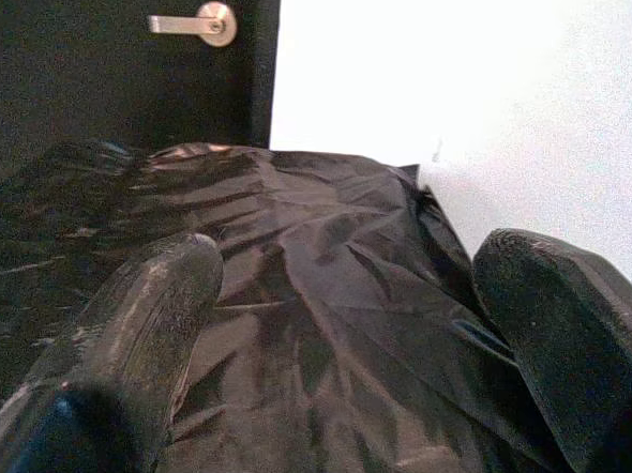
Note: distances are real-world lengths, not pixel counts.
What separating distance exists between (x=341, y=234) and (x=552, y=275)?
1.039 ft

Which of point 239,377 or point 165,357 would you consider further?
point 239,377

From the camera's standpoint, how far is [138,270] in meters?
0.073

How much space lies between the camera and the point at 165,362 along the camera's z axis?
7.2 centimetres

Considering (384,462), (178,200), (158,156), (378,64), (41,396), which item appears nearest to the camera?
(41,396)

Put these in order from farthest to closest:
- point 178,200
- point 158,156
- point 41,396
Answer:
point 158,156 > point 178,200 > point 41,396

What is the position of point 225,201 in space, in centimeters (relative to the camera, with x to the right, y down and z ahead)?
(-8.9, -3.4, 43.1)

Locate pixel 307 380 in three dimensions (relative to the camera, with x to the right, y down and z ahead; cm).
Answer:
(-0.4, 7.6, 23.1)

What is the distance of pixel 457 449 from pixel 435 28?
0.555 meters

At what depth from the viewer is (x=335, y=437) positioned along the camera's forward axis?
202 mm

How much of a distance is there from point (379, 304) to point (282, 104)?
452 mm

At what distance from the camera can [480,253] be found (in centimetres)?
10.2

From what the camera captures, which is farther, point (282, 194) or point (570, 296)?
point (282, 194)

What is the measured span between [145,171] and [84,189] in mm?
74

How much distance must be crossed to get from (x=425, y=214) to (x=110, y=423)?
46.3 cm

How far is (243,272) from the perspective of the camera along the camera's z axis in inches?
12.37

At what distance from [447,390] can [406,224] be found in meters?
0.224

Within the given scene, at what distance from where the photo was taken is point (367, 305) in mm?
300

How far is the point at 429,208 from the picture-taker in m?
0.512

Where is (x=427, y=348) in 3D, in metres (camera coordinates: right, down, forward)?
(0.069, 0.069, 0.266)

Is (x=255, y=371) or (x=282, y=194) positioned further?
(x=282, y=194)

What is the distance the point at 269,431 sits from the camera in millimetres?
200

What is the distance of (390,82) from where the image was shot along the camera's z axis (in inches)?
26.42
